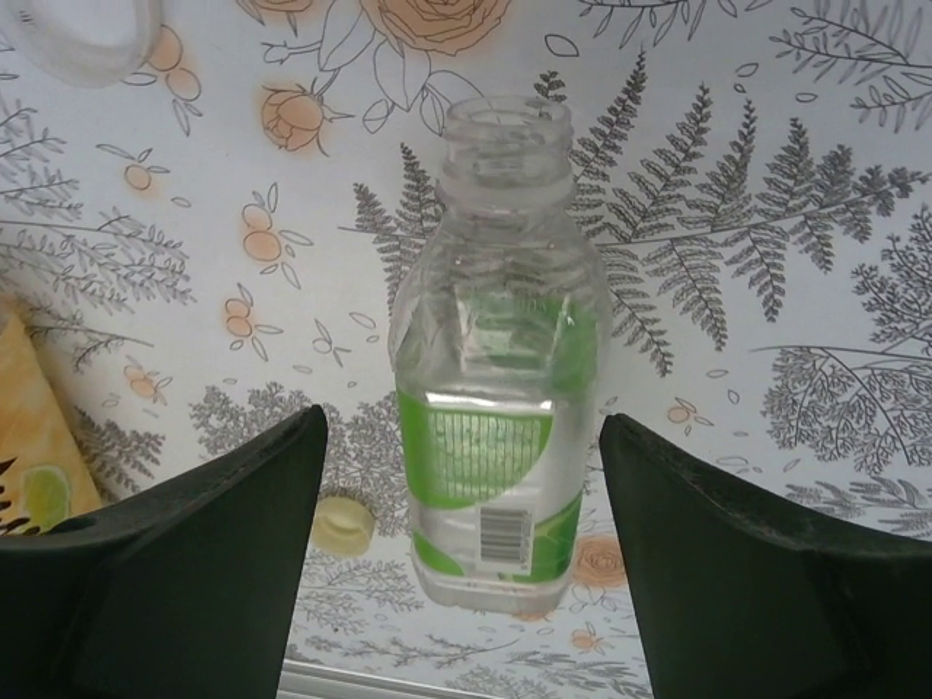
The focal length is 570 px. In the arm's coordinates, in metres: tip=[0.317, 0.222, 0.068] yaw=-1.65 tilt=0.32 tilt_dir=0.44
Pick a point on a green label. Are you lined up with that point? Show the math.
Green label: at (495, 423)
Going straight down, the gripper lands at: (462, 420)
Error right in the picture ≈ 0.010 m
Error up in the picture ≈ 0.004 m
Picture right, in the arm's axes = (cos(yaw), sin(yaw)) = (cos(-1.65), sin(-1.65)) = (-0.079, -0.997)
Picture up, in the arm's axes = (-sin(yaw), cos(yaw)) = (0.997, -0.079)
Move = error right · picture right + error up · picture up = 0.010 · (-0.079, -0.997) + 0.004 · (0.997, -0.079) = (0.003, -0.010) m
Target = tip + move = (0.317, 0.222) + (0.003, -0.010) = (0.320, 0.212) m
Distance to move = √(0.003² + (-0.010)²) = 0.010 m
Lined up (within 0.02 m)? 0.010 < 0.02, so yes
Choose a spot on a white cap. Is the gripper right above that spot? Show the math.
White cap: at (80, 38)
Going straight down, the gripper lands at: (462, 420)
Error right in the picture ≈ -0.116 m
Error up in the picture ≈ 0.081 m
Picture right, in the arm's axes = (cos(yaw), sin(yaw)) = (cos(-1.65), sin(-1.65)) = (-0.079, -0.997)
Picture up, in the arm's axes = (-sin(yaw), cos(yaw)) = (0.997, -0.079)
Move = error right · picture right + error up · picture up = -0.116 · (-0.079, -0.997) + 0.081 · (0.997, -0.079) = (0.090, 0.109) m
Target = tip + move = (0.317, 0.222) + (0.090, 0.109) = (0.407, 0.331) m
Distance to move = √(0.090² + 0.109²) = 0.141 m
Lined up (within 0.02 m)? 0.141 ≥ 0.02, so no
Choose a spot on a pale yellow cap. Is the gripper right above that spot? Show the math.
Pale yellow cap: at (344, 522)
Going straight down, the gripper lands at: (462, 420)
Error right in the picture ≈ -0.064 m
Error up in the picture ≈ -0.116 m
Picture right, in the arm's axes = (cos(yaw), sin(yaw)) = (cos(-1.65), sin(-1.65)) = (-0.079, -0.997)
Picture up, in the arm's axes = (-sin(yaw), cos(yaw)) = (0.997, -0.079)
Move = error right · picture right + error up · picture up = -0.064 · (-0.079, -0.997) + (-0.116) · (0.997, -0.079) = (-0.111, 0.073) m
Target = tip + move = (0.317, 0.222) + (-0.111, 0.073) = (0.206, 0.295) m
Distance to move = √((-0.111)² + 0.073²) = 0.133 m
Lined up (within 0.02 m)? 0.133 ≥ 0.02, so no
